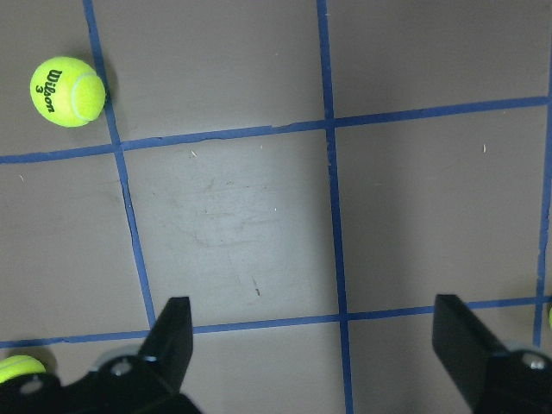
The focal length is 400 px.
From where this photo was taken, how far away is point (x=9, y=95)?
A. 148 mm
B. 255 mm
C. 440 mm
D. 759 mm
C.
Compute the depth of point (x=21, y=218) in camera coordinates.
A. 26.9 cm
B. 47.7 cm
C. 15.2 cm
B.
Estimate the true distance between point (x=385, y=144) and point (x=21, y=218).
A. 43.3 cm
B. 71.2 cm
A.
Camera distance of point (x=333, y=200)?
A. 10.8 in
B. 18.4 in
B.
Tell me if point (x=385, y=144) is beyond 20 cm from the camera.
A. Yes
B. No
A.
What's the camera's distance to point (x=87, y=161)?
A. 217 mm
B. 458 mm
B.
